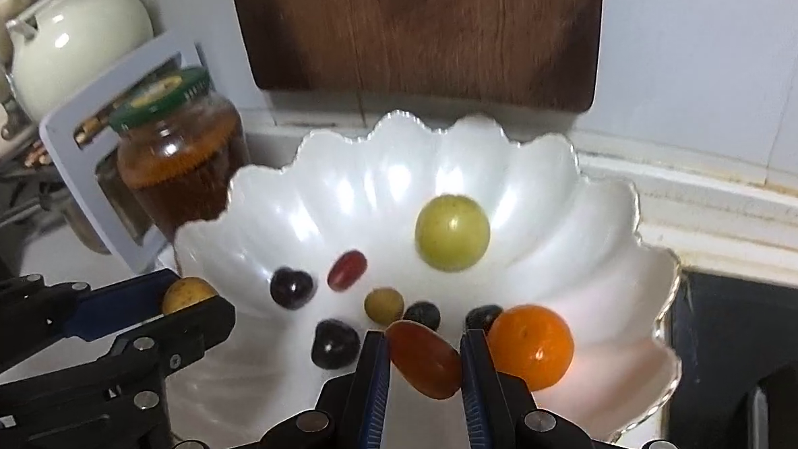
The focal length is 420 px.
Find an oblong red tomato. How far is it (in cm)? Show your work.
Pixel: (423, 358)
Edges: (403, 378), (442, 339)
Apparent size = √((442 − 403)² + (378 − 339)²) = 55 px
Real size ≈ 1.6 cm
Distance = focal length × real size / apparent size = 420 × 1.6 / 55 = 12.2 cm
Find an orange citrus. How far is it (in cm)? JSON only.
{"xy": [531, 345], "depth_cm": 18.7}
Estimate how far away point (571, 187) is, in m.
0.257
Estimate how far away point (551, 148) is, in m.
0.267
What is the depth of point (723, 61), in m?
0.204
